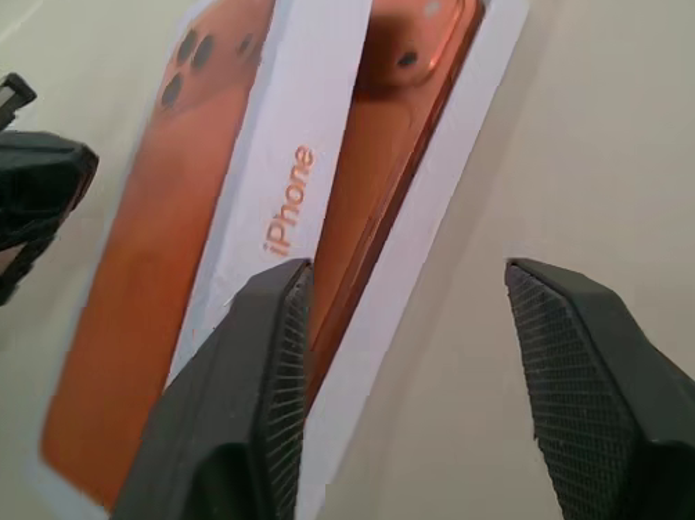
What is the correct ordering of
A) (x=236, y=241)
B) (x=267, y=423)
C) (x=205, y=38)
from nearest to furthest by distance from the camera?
1. (x=267, y=423)
2. (x=236, y=241)
3. (x=205, y=38)

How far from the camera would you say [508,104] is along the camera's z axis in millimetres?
170

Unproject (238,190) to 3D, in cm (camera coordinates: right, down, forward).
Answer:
(-2.5, -1.6, 12.9)

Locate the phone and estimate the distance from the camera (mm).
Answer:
(403, 90), 158 mm

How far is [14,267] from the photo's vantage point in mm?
200

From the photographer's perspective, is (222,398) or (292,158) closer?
(222,398)

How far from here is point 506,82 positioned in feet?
0.570

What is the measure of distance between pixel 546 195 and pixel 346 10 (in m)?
0.075

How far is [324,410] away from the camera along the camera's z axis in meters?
0.142

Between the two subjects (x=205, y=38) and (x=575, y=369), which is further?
(x=205, y=38)

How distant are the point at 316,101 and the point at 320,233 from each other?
0.111 ft

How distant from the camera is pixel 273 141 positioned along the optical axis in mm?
133

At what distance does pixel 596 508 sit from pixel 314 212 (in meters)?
0.092

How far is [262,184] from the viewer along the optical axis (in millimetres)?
131

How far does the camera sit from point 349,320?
0.143m

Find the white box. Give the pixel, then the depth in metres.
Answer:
(467, 144), 0.164 metres

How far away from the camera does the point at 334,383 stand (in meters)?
0.143

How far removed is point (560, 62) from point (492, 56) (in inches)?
0.86

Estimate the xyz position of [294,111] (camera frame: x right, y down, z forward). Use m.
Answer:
(-0.013, -0.037, 0.136)
